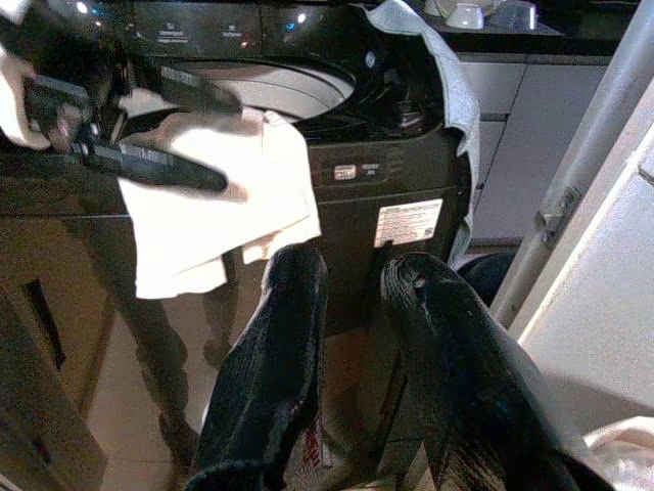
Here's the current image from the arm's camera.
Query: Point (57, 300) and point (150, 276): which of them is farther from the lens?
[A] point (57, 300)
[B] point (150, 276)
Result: A
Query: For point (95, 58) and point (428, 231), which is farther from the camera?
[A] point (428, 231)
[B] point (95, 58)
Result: A
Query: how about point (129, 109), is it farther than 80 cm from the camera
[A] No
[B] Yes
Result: A
